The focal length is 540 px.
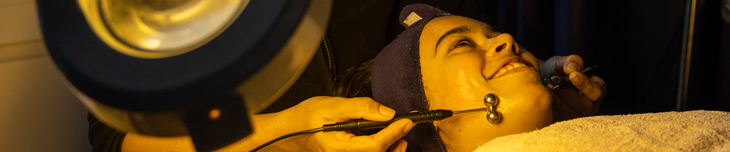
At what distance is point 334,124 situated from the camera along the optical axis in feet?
2.62

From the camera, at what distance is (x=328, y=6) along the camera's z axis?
0.42m

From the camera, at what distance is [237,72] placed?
34cm

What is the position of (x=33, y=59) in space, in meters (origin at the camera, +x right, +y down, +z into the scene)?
(-0.80, -0.04, 1.34)

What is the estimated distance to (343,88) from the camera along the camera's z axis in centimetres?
119

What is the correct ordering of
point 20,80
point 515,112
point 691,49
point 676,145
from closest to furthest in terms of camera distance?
point 676,145 → point 515,112 → point 691,49 → point 20,80

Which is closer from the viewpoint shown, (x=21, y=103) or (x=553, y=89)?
(x=553, y=89)

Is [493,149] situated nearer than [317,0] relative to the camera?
No

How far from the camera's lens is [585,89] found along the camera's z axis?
3.53 feet

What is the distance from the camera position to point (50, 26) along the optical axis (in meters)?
0.37

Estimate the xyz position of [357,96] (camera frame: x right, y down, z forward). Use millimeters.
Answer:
(-16, 43, 1157)

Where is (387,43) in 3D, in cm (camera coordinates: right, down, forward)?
(6, -8, 137)

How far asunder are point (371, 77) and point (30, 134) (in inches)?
34.9

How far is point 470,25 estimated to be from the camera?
1.03m

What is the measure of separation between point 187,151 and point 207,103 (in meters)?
0.67

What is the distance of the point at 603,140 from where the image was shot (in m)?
0.73

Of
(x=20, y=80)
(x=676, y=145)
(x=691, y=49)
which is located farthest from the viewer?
(x=20, y=80)

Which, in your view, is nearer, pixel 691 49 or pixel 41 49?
pixel 691 49

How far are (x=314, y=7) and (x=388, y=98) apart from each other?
0.65 metres

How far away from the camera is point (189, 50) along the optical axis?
0.35m

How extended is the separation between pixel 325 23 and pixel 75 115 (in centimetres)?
125

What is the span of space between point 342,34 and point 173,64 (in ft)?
3.12

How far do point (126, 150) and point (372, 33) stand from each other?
0.60m
